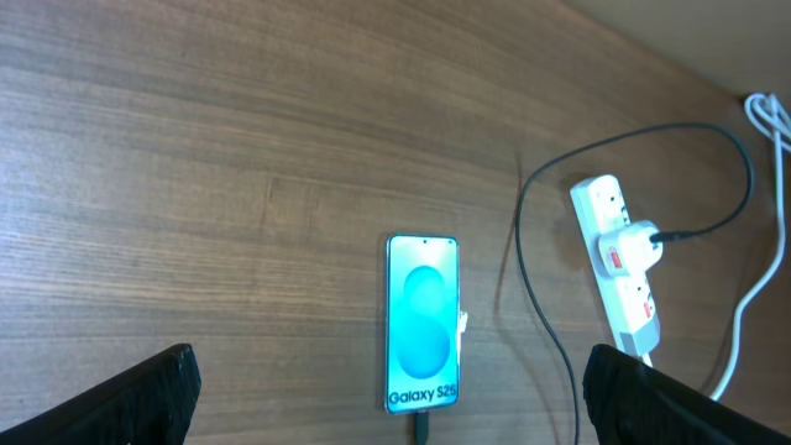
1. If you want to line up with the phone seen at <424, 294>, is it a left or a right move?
right
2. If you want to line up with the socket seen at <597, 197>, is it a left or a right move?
right
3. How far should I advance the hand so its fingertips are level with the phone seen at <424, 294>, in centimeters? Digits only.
21.4
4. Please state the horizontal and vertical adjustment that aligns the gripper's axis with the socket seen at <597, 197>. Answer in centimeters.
right by 22.0 / down by 9.4
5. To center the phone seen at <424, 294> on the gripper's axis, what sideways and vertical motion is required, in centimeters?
right by 2.5 / down by 13.5
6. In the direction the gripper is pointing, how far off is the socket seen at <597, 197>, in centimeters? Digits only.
33.5
